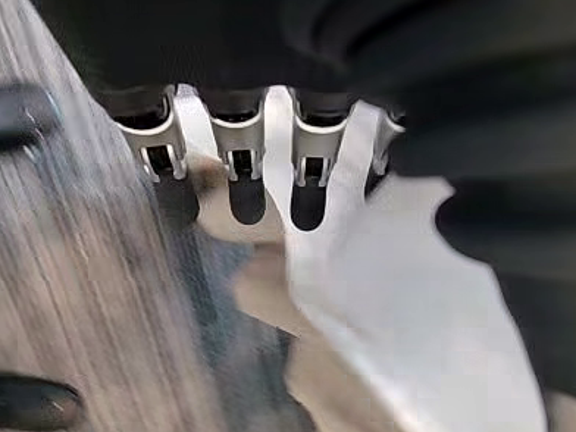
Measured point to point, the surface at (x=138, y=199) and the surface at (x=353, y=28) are 0.573 m apart.
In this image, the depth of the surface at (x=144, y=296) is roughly 0.617 m.
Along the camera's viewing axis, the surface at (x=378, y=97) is 0.068 m out.
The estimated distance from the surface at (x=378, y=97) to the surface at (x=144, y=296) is 0.605 m.
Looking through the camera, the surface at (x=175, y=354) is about 0.646 m away.
